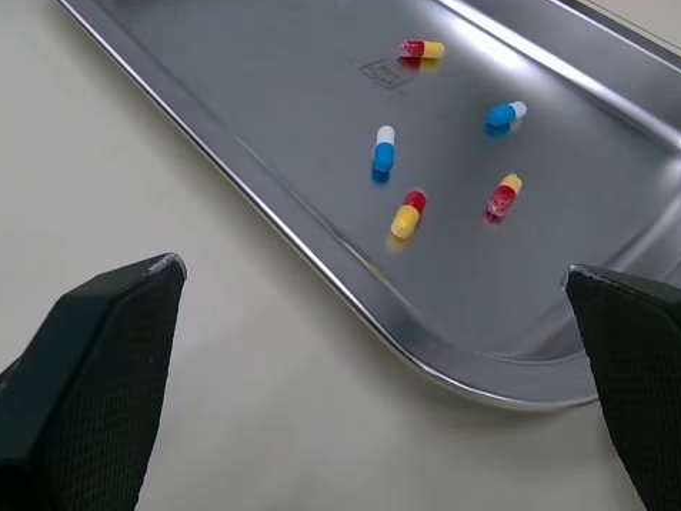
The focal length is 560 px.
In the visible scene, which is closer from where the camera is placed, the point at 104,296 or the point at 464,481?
the point at 104,296

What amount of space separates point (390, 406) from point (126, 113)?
155 mm

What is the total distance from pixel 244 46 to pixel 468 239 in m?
0.142

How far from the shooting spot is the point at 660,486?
0.245ft

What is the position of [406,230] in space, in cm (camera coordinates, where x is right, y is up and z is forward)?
(2.3, 0.9, 19.5)

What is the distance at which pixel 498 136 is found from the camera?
0.243m

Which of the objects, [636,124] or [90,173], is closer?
[90,173]

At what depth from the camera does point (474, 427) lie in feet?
0.516

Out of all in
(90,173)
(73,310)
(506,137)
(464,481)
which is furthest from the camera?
(506,137)

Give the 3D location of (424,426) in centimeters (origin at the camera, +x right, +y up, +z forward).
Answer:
(2.3, -4.7, 15.6)

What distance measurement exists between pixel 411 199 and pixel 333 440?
0.297ft

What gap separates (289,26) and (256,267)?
15.0cm

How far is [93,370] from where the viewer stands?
0.066 meters

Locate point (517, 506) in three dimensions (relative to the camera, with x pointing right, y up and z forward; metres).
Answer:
(0.046, -0.064, 0.145)

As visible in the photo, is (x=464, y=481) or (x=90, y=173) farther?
(x=90, y=173)

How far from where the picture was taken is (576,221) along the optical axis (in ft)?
0.705

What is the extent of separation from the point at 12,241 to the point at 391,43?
19.5cm

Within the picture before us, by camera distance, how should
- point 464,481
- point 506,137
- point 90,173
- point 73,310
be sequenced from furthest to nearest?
point 506,137 > point 90,173 > point 464,481 > point 73,310

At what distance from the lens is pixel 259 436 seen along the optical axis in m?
0.149

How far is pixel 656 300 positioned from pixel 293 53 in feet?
0.727

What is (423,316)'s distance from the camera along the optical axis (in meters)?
0.178

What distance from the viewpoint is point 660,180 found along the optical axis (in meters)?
0.237

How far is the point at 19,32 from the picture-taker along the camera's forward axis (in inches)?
9.73
